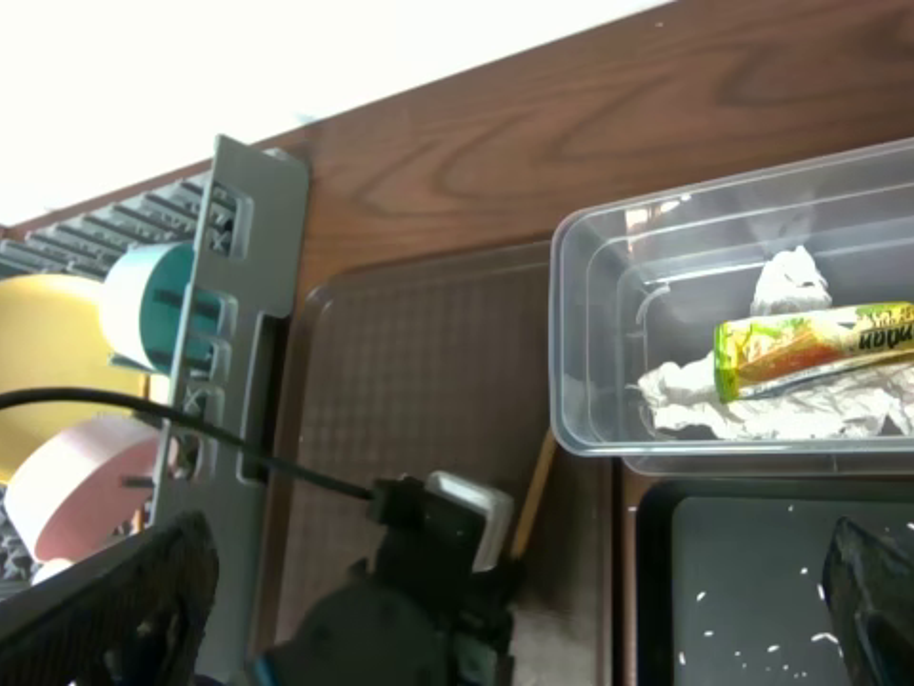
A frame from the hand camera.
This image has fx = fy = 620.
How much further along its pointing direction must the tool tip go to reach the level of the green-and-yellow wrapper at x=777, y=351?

22.9 centimeters.

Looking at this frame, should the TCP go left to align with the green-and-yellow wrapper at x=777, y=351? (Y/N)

N.

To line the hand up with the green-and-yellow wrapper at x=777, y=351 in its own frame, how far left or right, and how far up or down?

Right 14.1 centimeters and down 7.2 centimeters.

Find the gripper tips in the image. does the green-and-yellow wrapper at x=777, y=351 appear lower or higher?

Higher.

